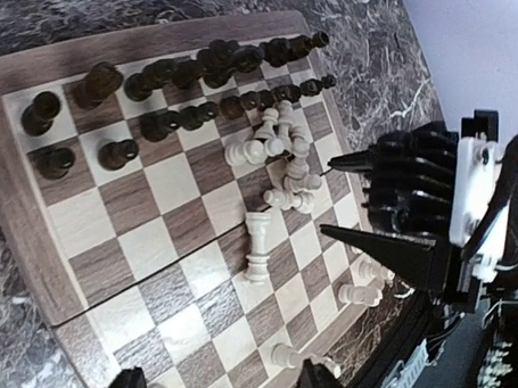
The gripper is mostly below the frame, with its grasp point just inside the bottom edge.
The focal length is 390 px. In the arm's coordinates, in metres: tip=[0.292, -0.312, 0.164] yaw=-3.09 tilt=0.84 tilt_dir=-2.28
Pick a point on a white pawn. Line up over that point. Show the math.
White pawn: pixel (367, 296)
Going straight down, the gripper lands at: (79, 311)
Gap right in the image ≈ 0.229 m
Gap up in the image ≈ -0.014 m (measured parallel to the ground, though from here the point appears above the landing spot)
Image right, in the arm's axes = (cos(yaw), sin(yaw)) = (cos(-3.09), sin(-3.09)) = (-0.999, -0.052)
Image up, in the arm's axes = (-sin(yaw), cos(yaw)) = (0.052, -0.999)
Move = gap right × image right + gap up × image up = 0.229 × (-0.999, -0.052) + (-0.014) × (0.052, -0.999) = (-0.229, 0.002) m
New position = tip + move = (0.292, -0.312) + (-0.229, 0.002) = (0.063, -0.310) m
Distance to move = √((-0.229)² + 0.002²) = 0.229 m
Lined up already (within 0.02 m)? 0.229 ≥ 0.02, so no
